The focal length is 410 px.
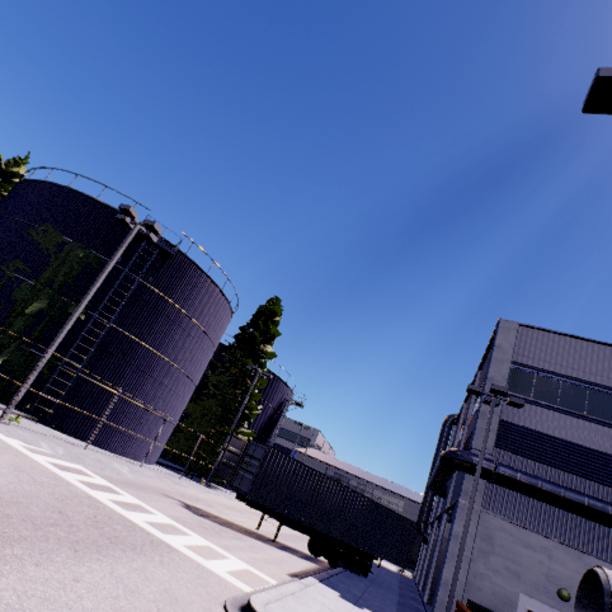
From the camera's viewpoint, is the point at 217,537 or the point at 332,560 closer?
the point at 217,537

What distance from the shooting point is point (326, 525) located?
66.3 feet

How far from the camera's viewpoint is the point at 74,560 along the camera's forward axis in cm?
631

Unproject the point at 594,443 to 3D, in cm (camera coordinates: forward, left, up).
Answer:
(2011, -1338, -644)

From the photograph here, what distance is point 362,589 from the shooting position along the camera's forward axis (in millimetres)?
16416

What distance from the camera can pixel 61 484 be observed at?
418 inches

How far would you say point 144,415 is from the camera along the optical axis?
24.2m

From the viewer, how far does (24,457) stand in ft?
37.9

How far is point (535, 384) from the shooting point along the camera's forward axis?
72.2ft

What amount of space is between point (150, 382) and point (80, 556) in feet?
60.8

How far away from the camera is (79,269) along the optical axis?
861 inches

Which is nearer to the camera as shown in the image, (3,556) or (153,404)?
(3,556)

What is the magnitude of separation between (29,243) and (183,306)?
9315 millimetres

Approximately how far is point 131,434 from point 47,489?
15030 mm

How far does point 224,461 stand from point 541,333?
18.2m

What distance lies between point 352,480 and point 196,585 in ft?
202

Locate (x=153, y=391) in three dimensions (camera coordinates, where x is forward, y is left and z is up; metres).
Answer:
(24.48, 9.52, -5.30)

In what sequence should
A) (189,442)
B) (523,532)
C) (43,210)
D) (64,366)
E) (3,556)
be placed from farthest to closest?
(189,442), (43,210), (64,366), (523,532), (3,556)

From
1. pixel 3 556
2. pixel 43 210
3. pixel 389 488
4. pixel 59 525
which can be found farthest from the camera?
pixel 389 488

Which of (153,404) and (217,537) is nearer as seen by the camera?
(217,537)

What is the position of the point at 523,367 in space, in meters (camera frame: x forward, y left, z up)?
(22.40, -11.38, -3.26)

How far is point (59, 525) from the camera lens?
7524 mm

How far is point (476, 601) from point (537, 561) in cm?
312
